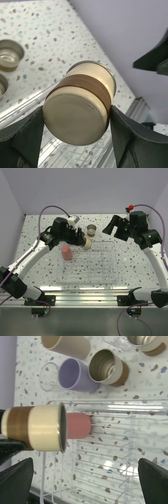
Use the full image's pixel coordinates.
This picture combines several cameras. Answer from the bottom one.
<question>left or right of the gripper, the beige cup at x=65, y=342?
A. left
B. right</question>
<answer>A</answer>
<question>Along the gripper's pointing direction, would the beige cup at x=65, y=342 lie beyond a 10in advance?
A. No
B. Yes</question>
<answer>B</answer>
